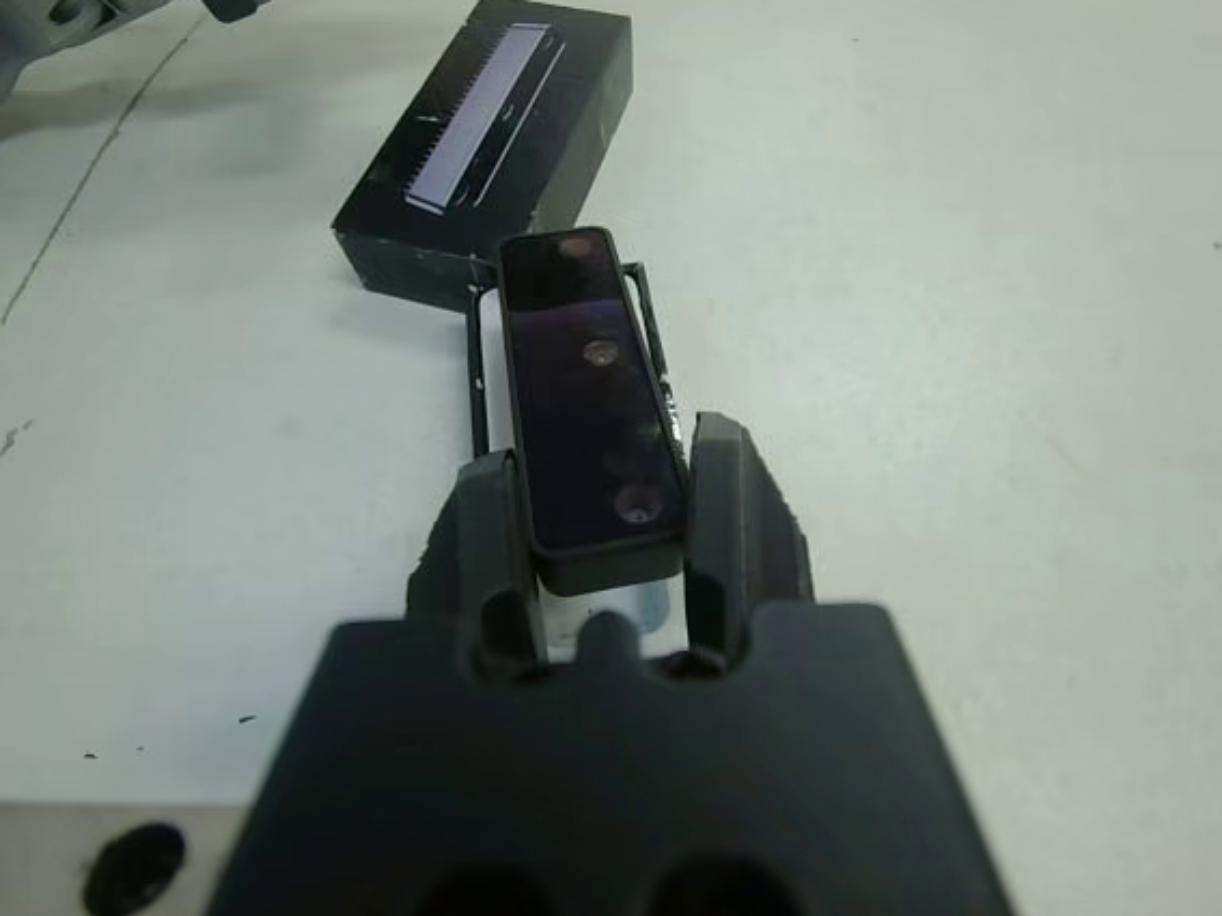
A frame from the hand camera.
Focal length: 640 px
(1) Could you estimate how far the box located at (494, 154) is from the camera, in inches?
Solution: 7.2 inches
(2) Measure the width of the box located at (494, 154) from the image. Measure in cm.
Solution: 5.9 centimeters
